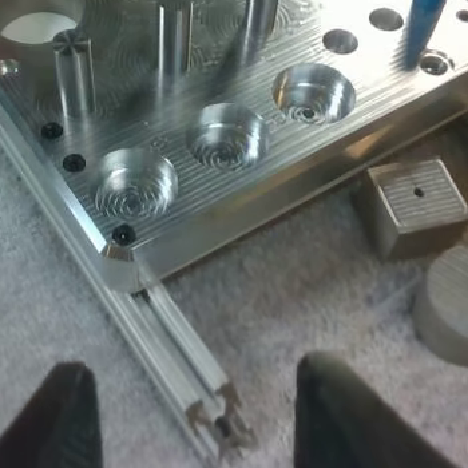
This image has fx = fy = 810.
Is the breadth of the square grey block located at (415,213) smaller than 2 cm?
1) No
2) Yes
1) No
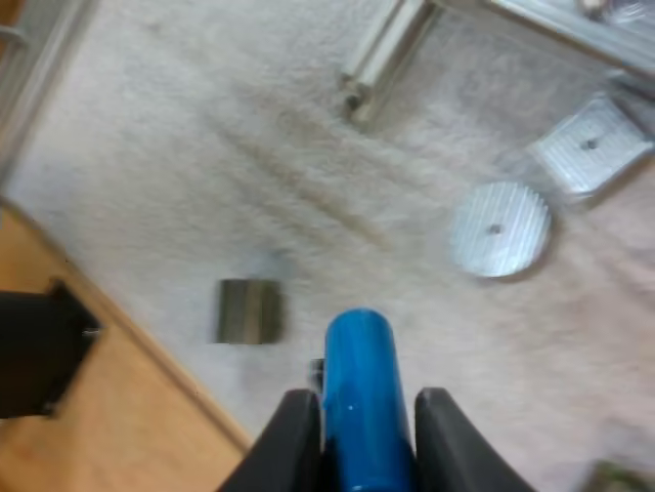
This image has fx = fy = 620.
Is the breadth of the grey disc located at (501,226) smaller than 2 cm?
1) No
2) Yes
1) No
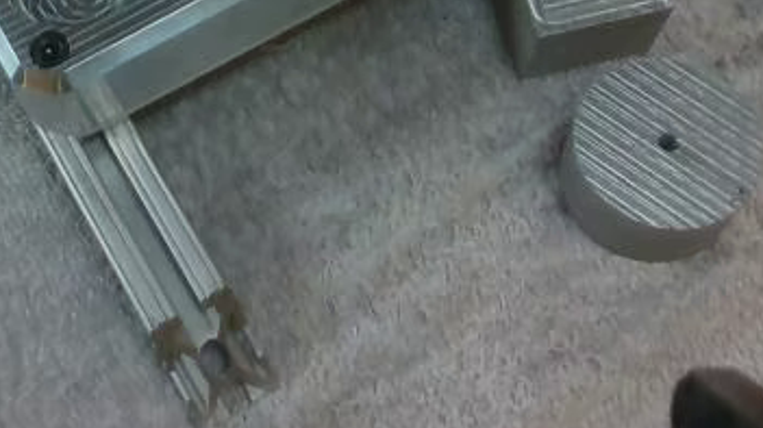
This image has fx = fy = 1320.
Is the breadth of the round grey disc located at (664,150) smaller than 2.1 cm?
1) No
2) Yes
1) No
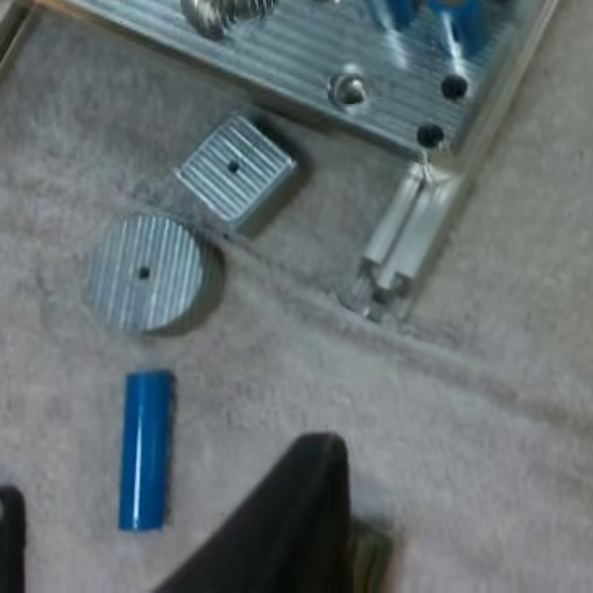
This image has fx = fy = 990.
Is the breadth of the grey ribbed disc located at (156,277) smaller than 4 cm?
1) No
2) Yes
1) No
